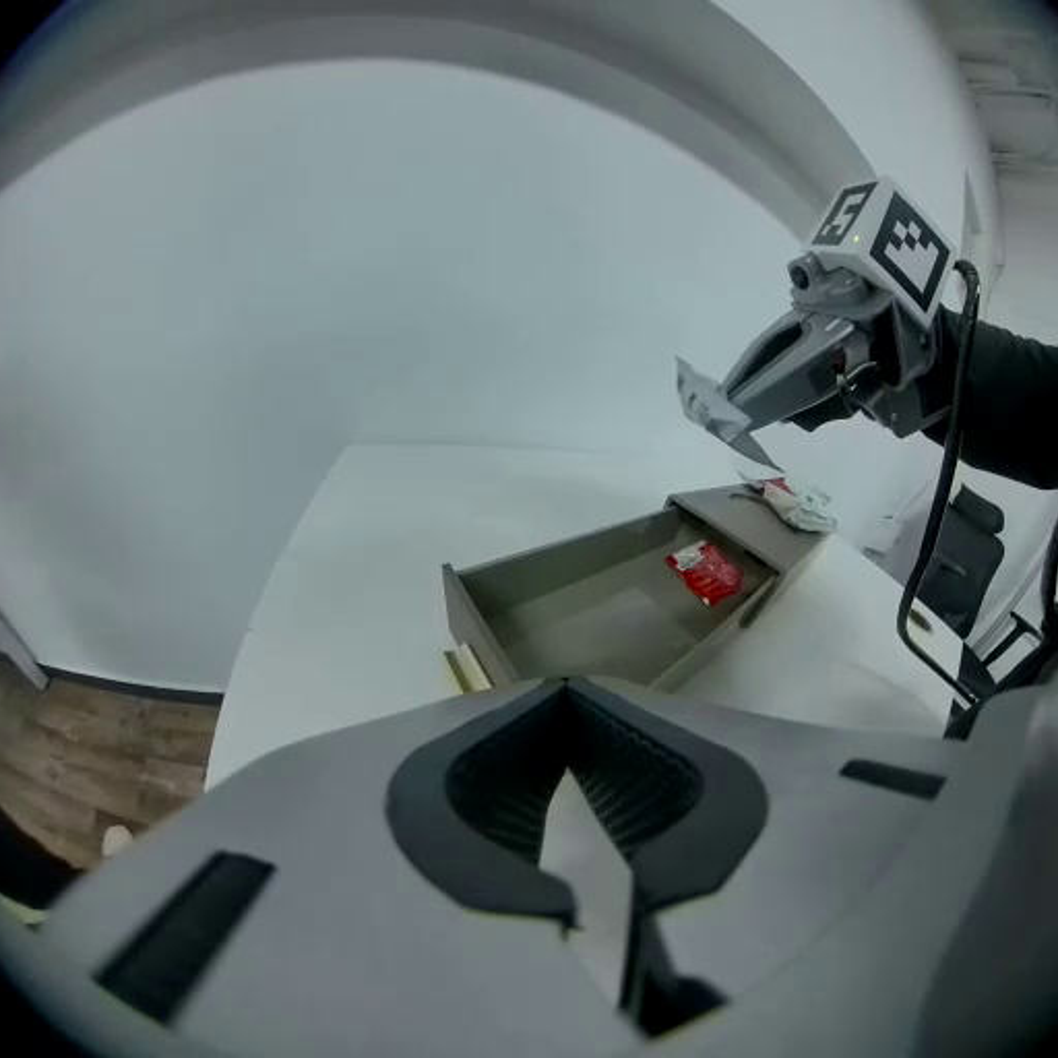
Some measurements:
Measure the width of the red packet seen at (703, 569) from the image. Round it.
6 cm
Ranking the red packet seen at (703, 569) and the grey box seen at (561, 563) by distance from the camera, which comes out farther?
the red packet
